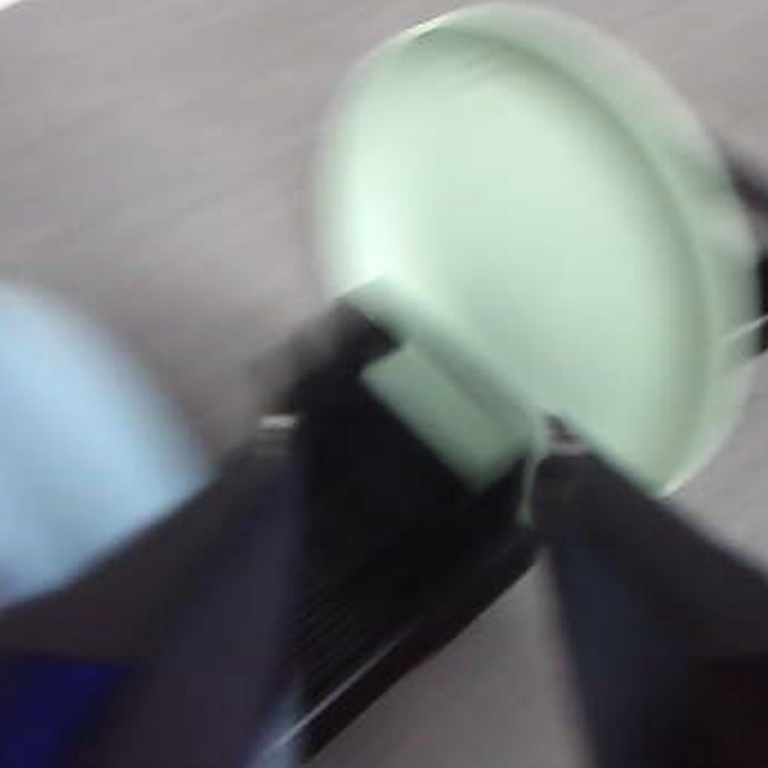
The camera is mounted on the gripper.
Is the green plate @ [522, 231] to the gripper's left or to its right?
Should be right.
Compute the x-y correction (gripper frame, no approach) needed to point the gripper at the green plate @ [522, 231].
You'd move 4.2 centimetres right and 6.6 centimetres down.
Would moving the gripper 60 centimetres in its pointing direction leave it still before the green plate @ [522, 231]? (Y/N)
N
